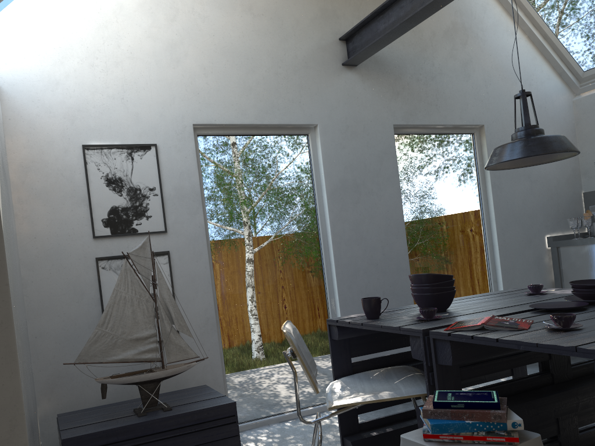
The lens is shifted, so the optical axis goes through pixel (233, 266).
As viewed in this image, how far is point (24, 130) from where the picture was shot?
303 cm

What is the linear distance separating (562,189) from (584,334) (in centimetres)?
367

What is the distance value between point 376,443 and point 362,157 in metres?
2.13

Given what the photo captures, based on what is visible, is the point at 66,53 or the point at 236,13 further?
the point at 236,13

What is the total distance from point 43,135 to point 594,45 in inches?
185

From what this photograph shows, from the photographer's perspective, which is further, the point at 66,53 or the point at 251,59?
the point at 251,59

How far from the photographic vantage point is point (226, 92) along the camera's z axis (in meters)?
3.53

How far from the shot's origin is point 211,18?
3.51 meters

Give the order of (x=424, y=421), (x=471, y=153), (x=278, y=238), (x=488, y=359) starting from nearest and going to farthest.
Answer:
(x=424, y=421) < (x=488, y=359) < (x=278, y=238) < (x=471, y=153)

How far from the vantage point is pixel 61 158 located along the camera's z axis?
3.10m

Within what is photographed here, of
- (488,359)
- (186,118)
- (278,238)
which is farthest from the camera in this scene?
(278,238)

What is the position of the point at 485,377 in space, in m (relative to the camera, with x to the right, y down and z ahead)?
(1.63, 0.72, 3.31)

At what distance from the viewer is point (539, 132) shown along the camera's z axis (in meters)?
2.55

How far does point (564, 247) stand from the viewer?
178 inches

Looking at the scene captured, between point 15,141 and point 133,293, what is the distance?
117 cm

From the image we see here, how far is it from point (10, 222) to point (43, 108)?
130 cm

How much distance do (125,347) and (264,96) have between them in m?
2.05

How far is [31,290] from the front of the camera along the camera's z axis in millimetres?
3012

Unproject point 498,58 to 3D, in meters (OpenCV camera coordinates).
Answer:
(2.36, -1.84, 4.51)

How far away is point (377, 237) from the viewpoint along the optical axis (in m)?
3.95

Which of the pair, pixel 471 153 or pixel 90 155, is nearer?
pixel 90 155

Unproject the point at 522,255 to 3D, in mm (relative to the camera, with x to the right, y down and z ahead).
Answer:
(2561, -94, 4519)

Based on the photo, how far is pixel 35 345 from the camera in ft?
9.87
